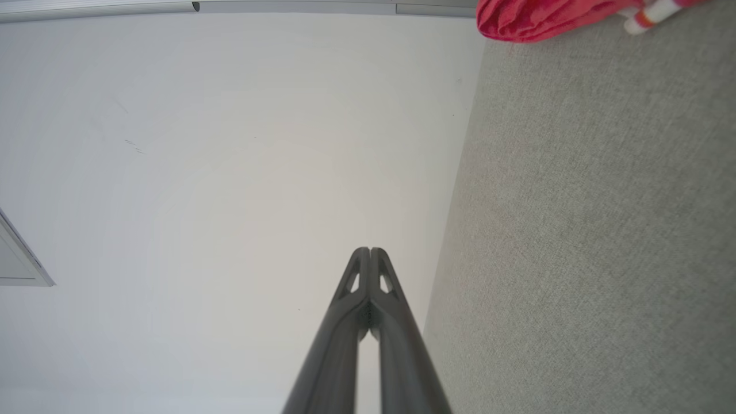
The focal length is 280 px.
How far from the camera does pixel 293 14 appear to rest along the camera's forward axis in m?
0.467

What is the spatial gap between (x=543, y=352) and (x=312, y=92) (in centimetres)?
50.9

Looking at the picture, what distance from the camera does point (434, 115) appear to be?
0.559 metres

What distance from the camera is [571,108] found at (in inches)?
6.41

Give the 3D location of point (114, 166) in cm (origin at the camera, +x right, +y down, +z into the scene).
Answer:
(-50.3, -8.3, 54.2)

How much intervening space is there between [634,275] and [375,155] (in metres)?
0.482

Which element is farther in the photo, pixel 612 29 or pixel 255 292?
pixel 255 292

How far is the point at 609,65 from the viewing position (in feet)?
0.451

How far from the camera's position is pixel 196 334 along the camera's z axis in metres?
0.734

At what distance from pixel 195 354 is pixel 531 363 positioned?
86.9 centimetres

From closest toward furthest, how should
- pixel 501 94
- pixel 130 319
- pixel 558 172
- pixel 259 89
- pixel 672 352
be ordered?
pixel 672 352
pixel 558 172
pixel 501 94
pixel 259 89
pixel 130 319

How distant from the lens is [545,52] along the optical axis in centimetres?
18.9

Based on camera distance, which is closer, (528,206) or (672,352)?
(672,352)

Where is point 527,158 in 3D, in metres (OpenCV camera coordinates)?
(0.117, -0.036, 0.206)

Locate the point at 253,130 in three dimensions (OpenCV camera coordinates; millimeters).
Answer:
(-221, -148, 540)

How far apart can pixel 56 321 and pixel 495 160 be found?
106.6cm

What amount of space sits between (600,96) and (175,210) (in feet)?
2.287

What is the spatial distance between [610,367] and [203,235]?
0.686 meters

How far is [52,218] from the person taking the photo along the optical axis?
1.881ft

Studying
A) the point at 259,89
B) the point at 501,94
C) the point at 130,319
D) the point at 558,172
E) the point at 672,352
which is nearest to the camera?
the point at 672,352

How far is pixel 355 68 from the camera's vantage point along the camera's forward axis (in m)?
0.513

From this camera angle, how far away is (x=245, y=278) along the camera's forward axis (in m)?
0.678

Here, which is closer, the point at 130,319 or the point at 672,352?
the point at 672,352
